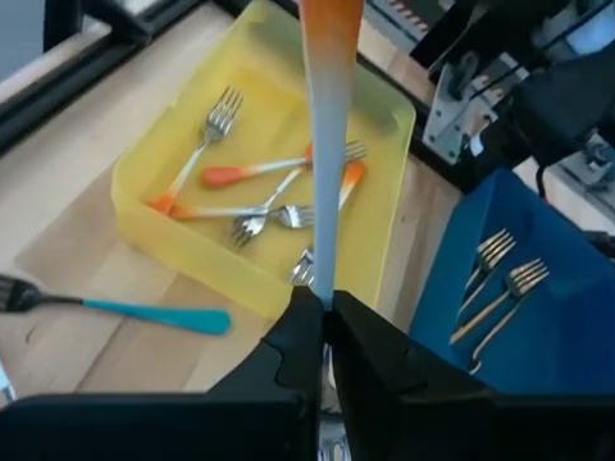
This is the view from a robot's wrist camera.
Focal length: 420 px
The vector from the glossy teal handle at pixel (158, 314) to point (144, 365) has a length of 33 millimetres.
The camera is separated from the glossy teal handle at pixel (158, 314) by 270 millimetres.
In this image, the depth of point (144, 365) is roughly 254 millimetres.
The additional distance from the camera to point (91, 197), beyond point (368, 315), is 195 millimetres.
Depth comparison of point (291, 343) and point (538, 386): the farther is point (538, 386).
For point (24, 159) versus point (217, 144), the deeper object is point (217, 144).
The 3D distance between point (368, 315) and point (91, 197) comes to 259 millimetres.
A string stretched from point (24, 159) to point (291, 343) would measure 284 millimetres.
